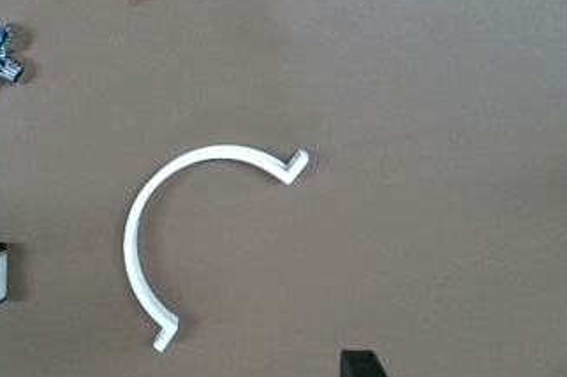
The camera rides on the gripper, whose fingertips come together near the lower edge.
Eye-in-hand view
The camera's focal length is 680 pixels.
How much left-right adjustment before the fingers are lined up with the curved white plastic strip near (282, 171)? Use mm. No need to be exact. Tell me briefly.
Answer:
Around 86 millimeters right.
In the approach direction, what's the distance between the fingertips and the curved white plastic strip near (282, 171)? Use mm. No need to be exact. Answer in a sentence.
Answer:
That'd be 374 millimeters.
